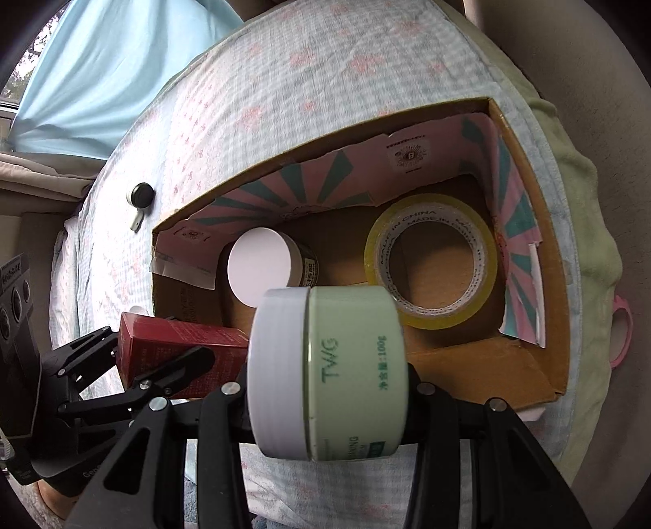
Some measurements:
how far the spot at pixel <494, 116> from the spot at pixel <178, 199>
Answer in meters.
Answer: ~0.433 meters
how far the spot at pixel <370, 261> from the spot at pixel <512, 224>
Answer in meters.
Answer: ~0.102 meters
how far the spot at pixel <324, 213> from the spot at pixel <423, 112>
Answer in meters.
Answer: ~0.140 meters
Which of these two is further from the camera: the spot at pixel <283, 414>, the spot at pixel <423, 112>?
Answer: the spot at pixel <423, 112>
